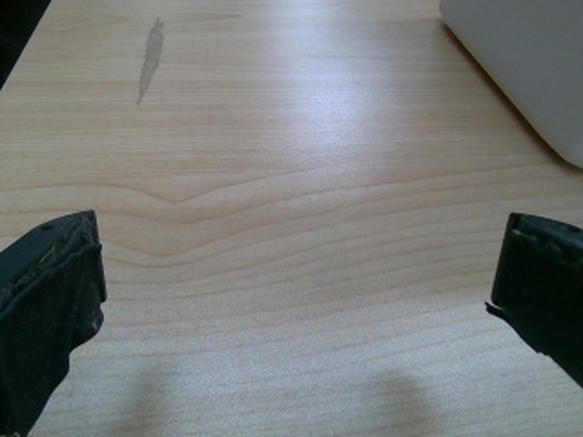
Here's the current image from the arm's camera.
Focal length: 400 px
proximity winner the box at (554, 73) vs the surface at (363, 88) ... box at (554, 73)
lens-to-surface at (383, 190) distance (cm) ... 16.1
distance camera to the surface at (234, 150) (cm) ... 16.8
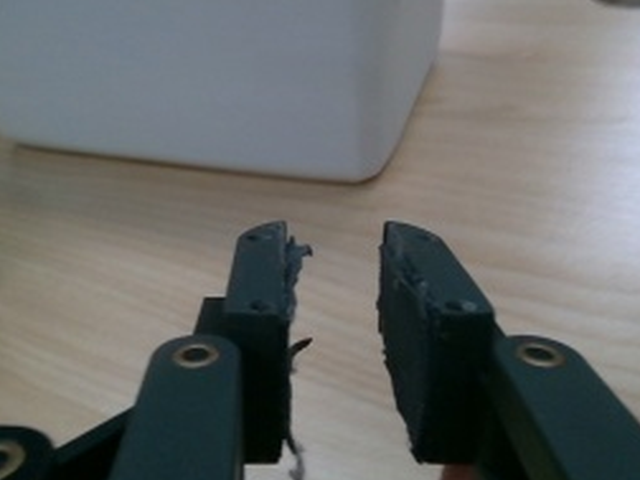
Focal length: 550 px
proximity winner the surface at (105, 435) vs the surface at (328, 222) ... surface at (105, 435)
lens-to-surface at (626, 245) distance (cm) ... 19.6
distance camera to the surface at (354, 77) (cm) ... 20.0
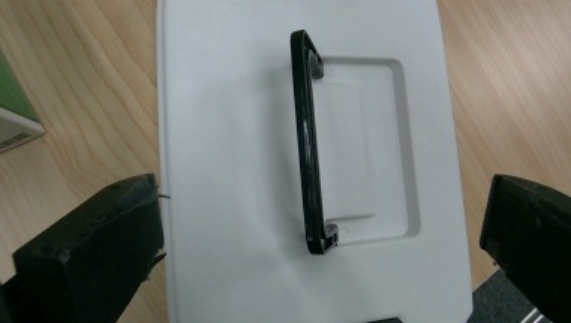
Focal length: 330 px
proximity winner the lid at (233, 136) vs the handle at (309, 144) ... handle
lens-to-surface at (32, 78) distance (cm) ... 18.7
distance camera to the surface at (105, 298) (cm) ... 6.6
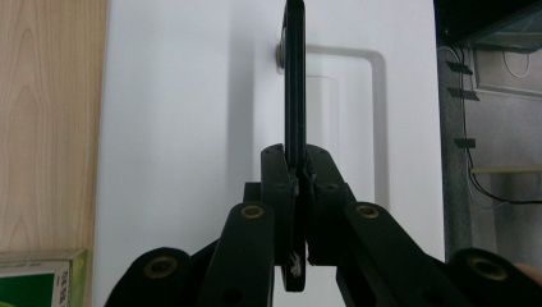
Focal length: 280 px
proximity winner the surface at (491, 23) vs the surface at (518, 64) ... surface at (491, 23)
lens-to-surface at (477, 195) distance (cm) ... 134.1
distance camera to the surface at (465, 244) (cm) ... 128.3
